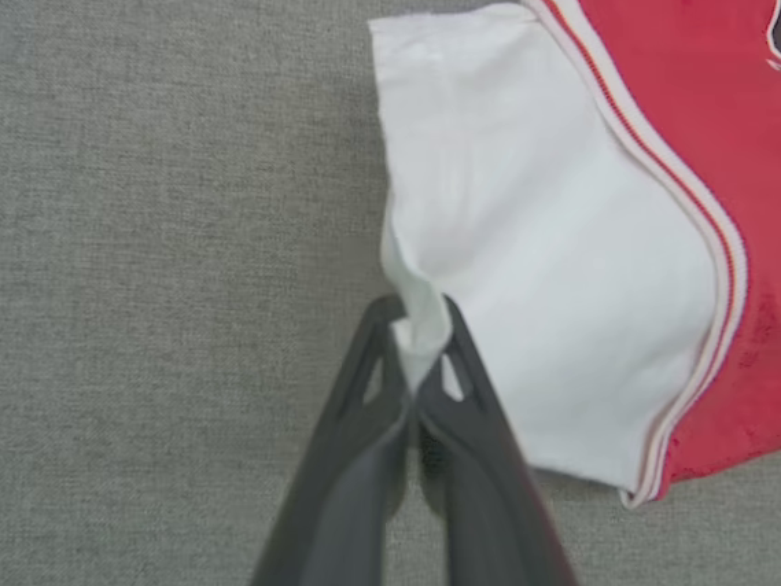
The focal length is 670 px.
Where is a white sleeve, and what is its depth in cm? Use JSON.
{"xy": [534, 225], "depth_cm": 15.3}
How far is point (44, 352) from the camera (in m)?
0.177
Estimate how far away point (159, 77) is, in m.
0.200
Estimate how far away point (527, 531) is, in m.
0.067
